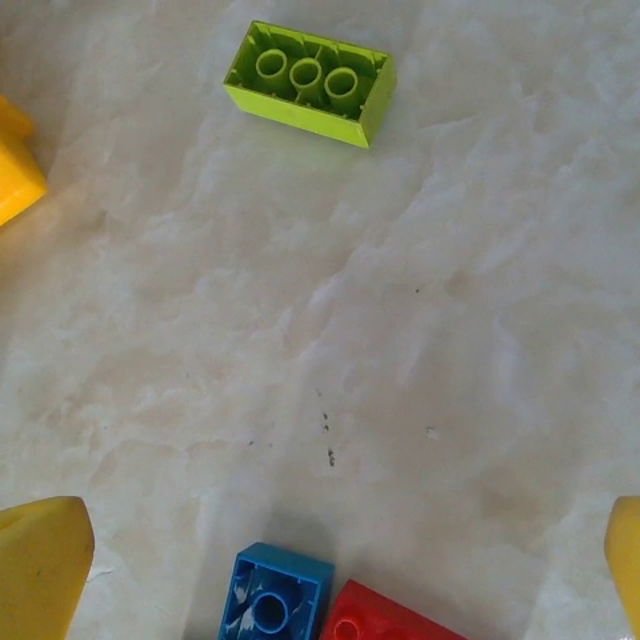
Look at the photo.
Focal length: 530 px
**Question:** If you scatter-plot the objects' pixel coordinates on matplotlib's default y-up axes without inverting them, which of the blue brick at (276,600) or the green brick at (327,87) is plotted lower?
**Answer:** the green brick

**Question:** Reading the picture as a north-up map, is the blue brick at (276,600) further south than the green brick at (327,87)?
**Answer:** yes

